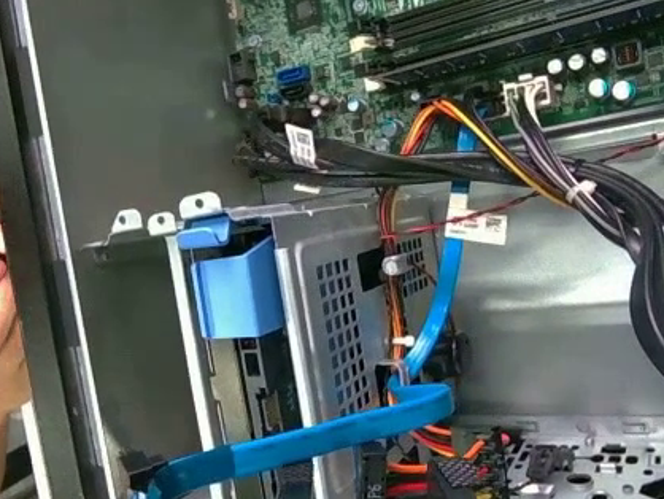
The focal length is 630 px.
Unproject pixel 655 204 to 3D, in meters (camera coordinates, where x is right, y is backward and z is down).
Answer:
(0.110, -0.213, -0.015)

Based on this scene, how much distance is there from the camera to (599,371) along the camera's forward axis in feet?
0.99

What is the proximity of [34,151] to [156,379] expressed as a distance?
0.11 metres

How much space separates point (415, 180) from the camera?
0.26m

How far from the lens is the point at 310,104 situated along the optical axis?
0.34m

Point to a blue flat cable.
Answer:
[307, 452]

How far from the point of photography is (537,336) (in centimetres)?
31.5

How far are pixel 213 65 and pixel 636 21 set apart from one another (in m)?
0.21

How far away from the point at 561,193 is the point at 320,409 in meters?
0.12

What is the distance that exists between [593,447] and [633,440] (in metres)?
0.02

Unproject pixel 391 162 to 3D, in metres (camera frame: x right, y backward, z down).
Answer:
(0.024, -0.254, -0.035)

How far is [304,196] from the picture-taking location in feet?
1.17

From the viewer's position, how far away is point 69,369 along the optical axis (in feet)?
0.74

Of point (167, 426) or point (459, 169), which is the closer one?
point (459, 169)

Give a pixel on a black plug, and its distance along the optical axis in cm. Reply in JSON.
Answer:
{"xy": [374, 496], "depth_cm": 15.8}

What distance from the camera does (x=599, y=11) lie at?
0.26 meters

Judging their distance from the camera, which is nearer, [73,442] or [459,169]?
[73,442]

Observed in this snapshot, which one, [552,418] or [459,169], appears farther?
[552,418]

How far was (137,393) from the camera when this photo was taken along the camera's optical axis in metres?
0.26
